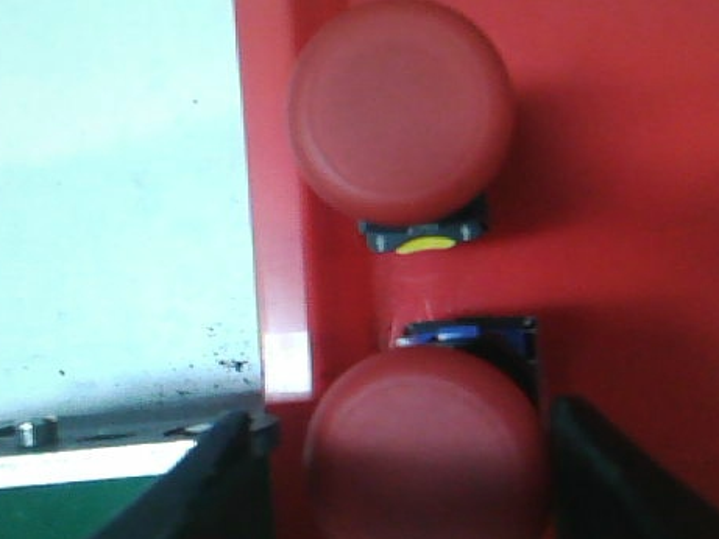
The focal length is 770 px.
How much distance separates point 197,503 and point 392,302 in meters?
0.117

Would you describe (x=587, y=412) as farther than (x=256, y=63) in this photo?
No

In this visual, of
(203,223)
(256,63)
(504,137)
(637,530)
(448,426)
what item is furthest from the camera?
(203,223)

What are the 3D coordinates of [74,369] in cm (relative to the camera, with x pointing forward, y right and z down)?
(21.5, -7.8, 2.7)

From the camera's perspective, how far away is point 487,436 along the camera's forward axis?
103 millimetres

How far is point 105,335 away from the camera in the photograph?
0.704 feet

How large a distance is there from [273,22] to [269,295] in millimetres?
64

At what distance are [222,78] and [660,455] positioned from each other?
0.499ft

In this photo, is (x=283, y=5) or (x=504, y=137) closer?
(x=504, y=137)

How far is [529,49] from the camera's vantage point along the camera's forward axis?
0.199 m

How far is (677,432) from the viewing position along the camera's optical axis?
0.619 ft

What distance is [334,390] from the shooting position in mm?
110

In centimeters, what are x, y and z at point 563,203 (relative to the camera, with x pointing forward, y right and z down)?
(19.6, 5.3, -1.7)

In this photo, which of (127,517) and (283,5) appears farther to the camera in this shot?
(283,5)

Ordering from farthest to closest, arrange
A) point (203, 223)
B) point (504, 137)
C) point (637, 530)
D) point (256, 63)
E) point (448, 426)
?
1. point (203, 223)
2. point (256, 63)
3. point (504, 137)
4. point (448, 426)
5. point (637, 530)

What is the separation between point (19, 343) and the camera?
21.8cm

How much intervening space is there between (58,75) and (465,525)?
17.9cm

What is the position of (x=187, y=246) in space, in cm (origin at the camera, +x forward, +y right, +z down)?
(21.3, -4.7, -0.6)

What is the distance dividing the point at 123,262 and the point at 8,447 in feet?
0.247

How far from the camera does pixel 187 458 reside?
0.098m

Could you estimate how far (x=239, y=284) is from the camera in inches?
8.28

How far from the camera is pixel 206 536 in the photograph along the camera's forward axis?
3.48 inches

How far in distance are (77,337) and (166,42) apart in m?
0.085
